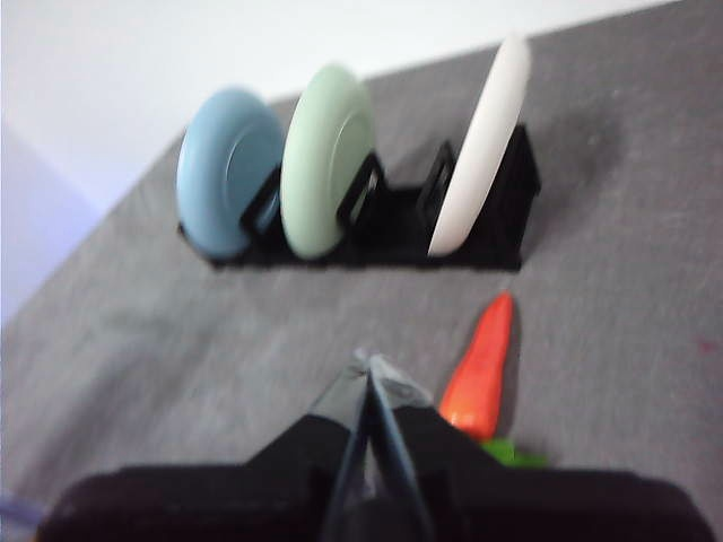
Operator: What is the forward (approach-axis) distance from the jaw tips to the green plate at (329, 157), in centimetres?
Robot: The green plate at (329, 157): 35.2 cm.
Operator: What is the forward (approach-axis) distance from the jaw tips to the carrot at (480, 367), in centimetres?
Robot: The carrot at (480, 367): 21.2 cm.
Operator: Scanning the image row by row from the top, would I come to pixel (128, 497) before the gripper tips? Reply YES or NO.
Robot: NO.
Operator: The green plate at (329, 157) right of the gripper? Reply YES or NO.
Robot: NO
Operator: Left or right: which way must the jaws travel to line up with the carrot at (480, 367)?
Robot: Right.
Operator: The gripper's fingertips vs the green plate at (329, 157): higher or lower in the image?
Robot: In the image, the gripper's fingertips appear lower than the green plate at (329, 157).
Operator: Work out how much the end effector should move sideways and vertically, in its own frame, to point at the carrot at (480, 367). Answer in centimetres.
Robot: Shift 8.3 cm right and 13.3 cm down.
